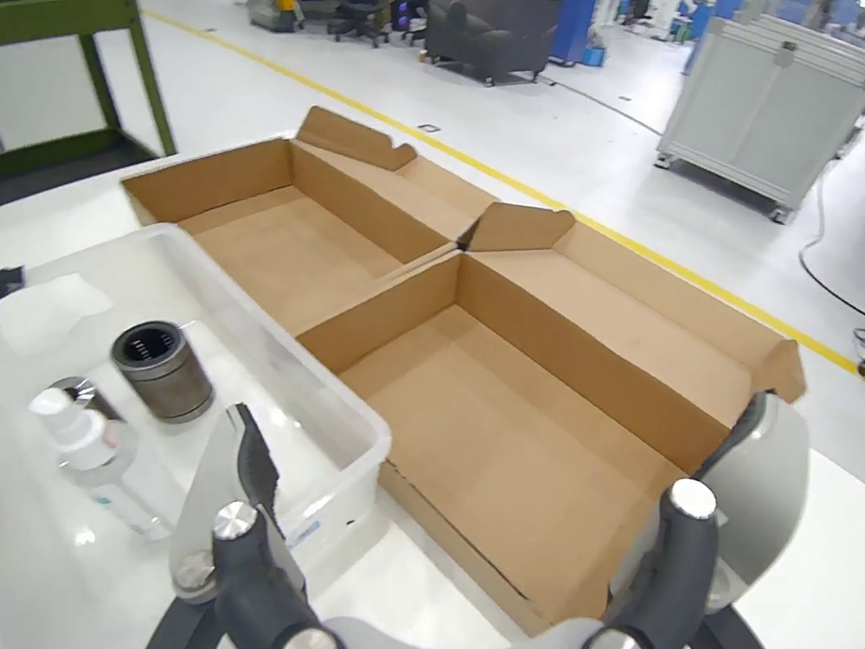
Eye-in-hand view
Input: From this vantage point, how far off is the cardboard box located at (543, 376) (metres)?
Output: ~0.429 m
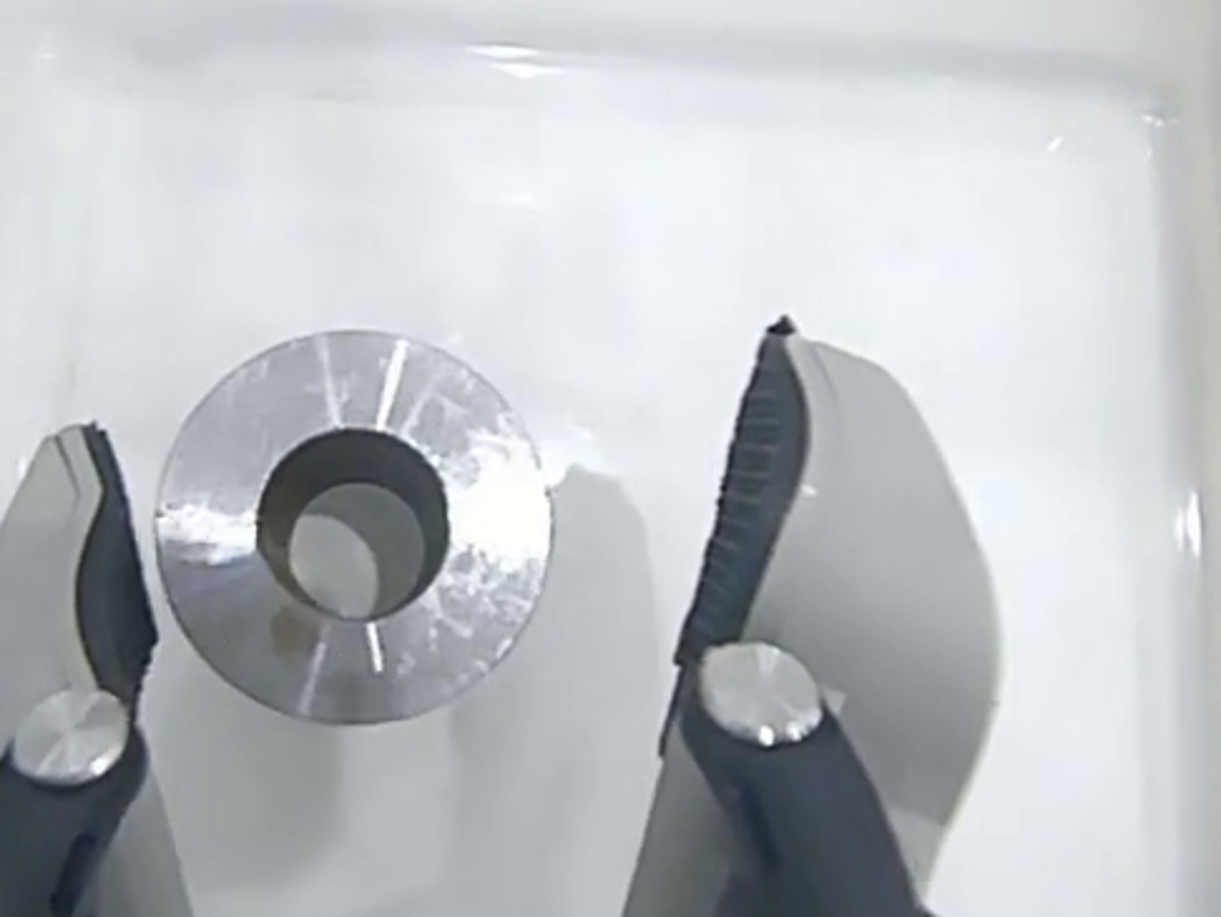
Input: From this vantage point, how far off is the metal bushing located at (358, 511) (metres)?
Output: ~0.120 m
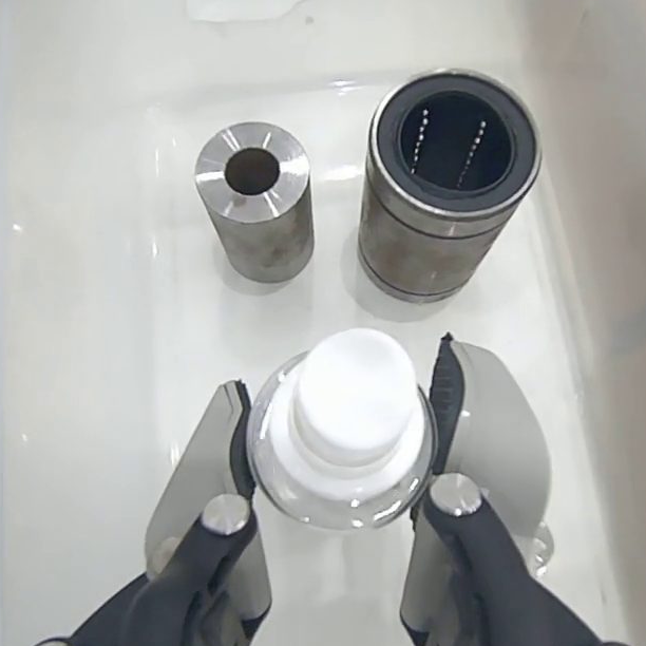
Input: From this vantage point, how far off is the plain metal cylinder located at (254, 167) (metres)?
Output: ~0.170 m
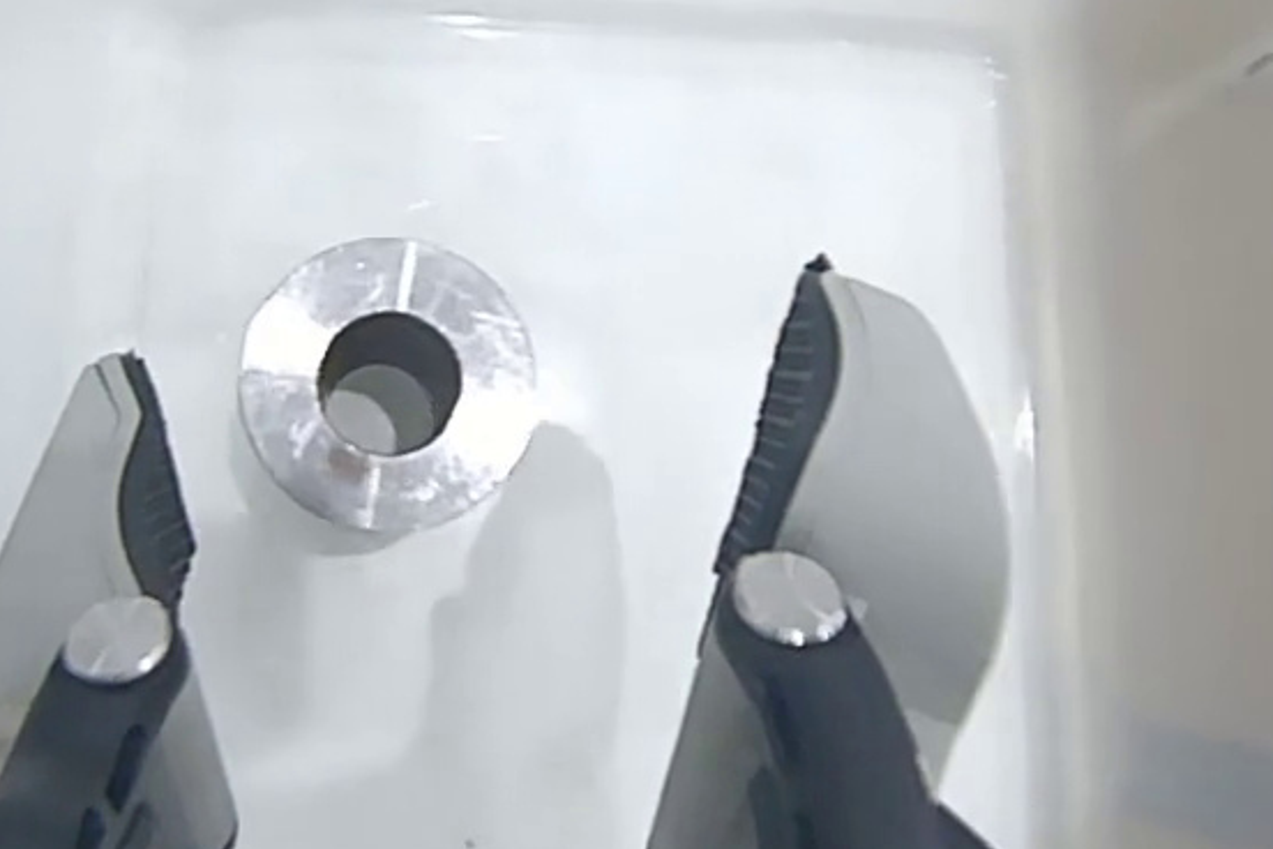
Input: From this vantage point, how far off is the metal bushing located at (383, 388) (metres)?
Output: ~0.147 m
